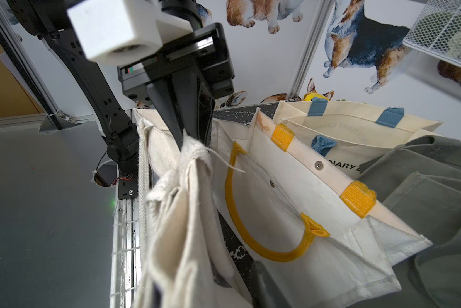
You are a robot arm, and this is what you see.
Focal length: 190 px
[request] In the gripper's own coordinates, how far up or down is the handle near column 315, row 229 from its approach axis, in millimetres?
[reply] down by 81
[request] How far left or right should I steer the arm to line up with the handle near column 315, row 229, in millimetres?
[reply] right by 120
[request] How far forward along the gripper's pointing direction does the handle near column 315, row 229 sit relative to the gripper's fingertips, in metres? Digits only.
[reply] 0.109
